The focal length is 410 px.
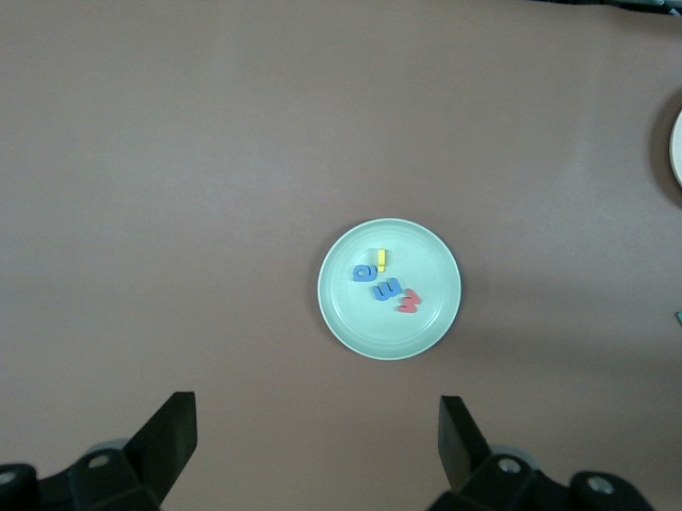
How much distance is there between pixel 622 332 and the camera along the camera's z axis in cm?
59.9

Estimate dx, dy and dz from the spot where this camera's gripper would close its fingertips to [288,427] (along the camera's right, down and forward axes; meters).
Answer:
(-0.074, 0.191, 0.459)

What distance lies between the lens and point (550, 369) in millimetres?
606

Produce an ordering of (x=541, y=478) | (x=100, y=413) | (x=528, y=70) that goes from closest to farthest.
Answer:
(x=541, y=478) < (x=528, y=70) < (x=100, y=413)

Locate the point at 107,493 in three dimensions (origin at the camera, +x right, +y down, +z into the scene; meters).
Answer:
(-0.052, 0.051, 0.089)

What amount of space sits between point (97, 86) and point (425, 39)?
476 millimetres

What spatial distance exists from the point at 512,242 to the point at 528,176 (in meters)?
0.096

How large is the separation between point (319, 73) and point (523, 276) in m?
0.413

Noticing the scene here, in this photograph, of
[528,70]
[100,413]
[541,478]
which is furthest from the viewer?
[100,413]

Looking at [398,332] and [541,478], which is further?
[398,332]

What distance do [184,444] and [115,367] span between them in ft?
1.881

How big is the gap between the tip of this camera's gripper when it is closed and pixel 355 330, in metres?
0.439

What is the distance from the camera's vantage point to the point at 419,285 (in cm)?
59.4

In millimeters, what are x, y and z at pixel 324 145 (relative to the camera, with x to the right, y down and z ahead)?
(-28, -164, 591)

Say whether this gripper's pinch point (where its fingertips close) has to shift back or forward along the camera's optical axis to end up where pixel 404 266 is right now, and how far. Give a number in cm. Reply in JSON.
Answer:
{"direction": "forward", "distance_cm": 42.9}

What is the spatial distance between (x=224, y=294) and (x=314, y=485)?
12.76 inches

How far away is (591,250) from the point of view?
0.592 m

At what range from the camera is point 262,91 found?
0.587m

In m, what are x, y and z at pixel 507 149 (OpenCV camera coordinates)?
(0.232, -0.157, 0.585)

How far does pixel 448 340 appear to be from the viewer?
60.6cm

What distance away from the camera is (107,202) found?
1.984ft

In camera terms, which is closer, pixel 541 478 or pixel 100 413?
pixel 541 478

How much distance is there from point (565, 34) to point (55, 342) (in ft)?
2.850

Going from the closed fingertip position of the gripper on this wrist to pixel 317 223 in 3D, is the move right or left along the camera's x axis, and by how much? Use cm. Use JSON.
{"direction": "left", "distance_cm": 2.9}

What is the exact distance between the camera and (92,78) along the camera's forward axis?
592 mm

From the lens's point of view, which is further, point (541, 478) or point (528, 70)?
point (528, 70)

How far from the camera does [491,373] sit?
0.608 m
